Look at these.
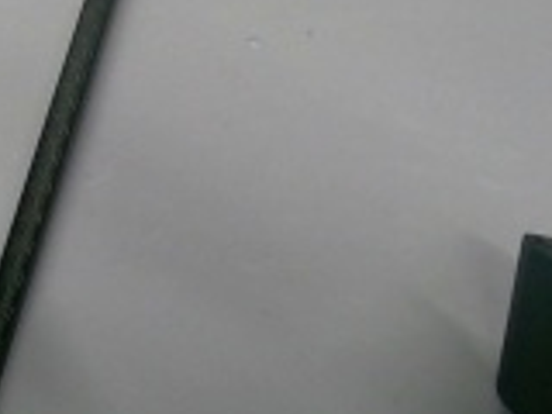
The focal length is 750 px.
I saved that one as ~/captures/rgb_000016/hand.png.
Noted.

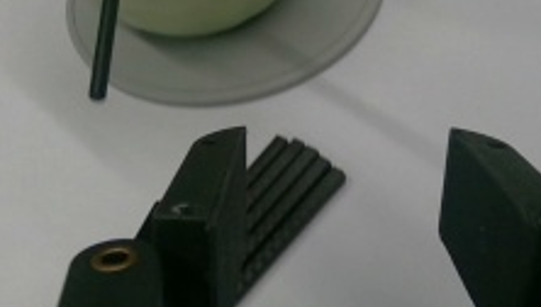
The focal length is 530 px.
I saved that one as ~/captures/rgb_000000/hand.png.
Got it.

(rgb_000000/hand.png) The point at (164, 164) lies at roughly 21.7 cm from the camera.
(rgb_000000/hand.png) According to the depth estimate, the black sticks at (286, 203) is 19.7 cm from the camera.
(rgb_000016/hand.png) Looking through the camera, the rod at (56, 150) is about 11.7 cm away.
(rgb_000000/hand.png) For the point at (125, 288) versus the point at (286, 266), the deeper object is the point at (286, 266).
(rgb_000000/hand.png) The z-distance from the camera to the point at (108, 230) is 20.6 cm.
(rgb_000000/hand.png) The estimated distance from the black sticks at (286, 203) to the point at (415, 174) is 5.1 cm.
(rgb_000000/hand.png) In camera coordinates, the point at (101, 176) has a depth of 21.9 cm.
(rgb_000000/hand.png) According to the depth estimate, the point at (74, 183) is 21.8 cm from the camera.
